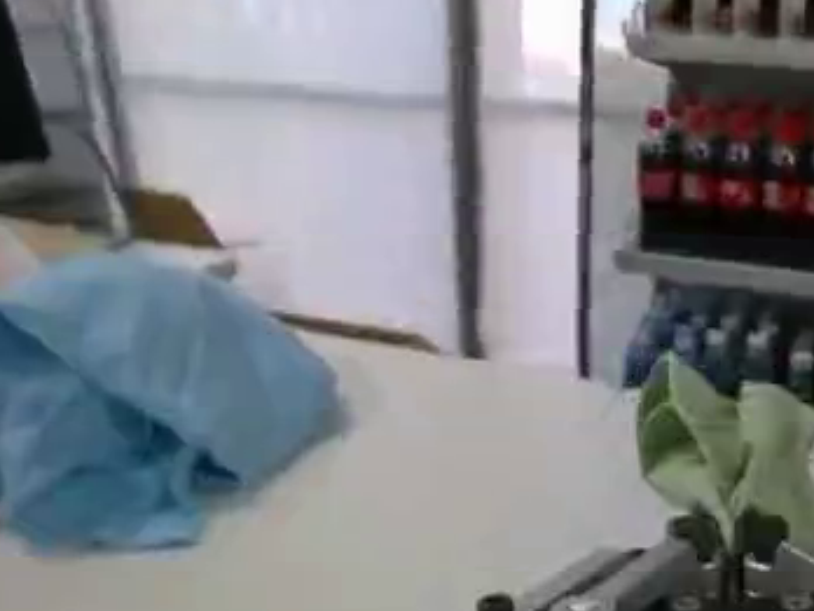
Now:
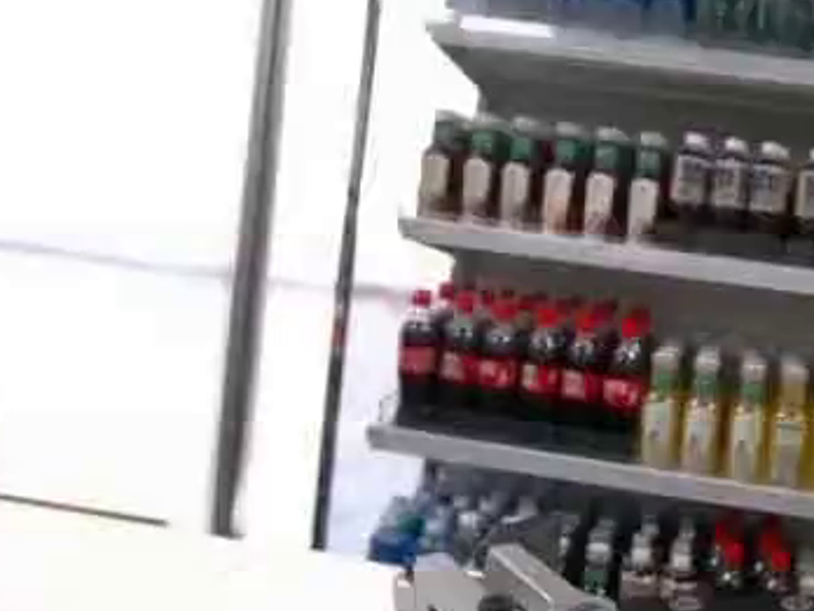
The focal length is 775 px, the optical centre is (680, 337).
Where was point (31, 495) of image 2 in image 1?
[316, 315]
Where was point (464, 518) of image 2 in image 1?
[711, 336]
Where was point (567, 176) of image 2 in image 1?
out of view
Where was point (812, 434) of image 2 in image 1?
out of view
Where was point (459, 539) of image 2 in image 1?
[710, 355]
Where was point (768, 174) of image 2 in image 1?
out of view
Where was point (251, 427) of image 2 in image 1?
[486, 250]
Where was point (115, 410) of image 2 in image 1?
[370, 239]
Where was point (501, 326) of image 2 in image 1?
[738, 143]
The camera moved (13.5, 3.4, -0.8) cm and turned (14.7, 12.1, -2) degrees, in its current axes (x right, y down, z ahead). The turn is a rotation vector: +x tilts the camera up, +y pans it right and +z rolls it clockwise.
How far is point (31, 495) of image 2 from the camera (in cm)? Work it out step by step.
Same point in image 1: (316, 315)
Lens distortion: too large to triangulate
Depth by eye ≈ 205.1 cm
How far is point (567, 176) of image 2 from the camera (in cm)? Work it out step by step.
Same point in image 1: out of view, so can't triangulate
Depth by eye ≈ 132.2 cm
